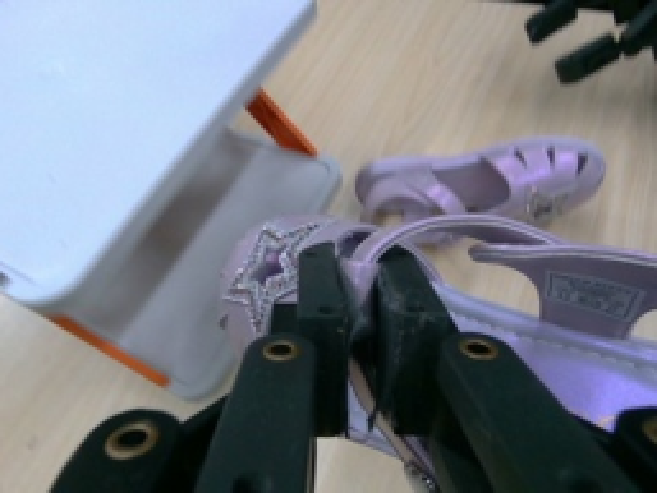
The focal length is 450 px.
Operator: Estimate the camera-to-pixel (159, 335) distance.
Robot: 0.346 m.
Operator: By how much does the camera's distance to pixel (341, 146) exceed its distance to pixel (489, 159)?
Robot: 0.109 m.
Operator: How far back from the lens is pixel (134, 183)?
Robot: 0.214 m.
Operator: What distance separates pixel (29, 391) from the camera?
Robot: 0.344 m.
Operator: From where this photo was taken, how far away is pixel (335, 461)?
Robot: 0.294 m.
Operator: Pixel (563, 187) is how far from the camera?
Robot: 0.309 m.
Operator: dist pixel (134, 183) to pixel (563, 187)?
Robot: 0.273 m.
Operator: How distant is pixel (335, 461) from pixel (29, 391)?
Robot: 0.248 m.
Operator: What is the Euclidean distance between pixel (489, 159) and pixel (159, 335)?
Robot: 0.283 m.
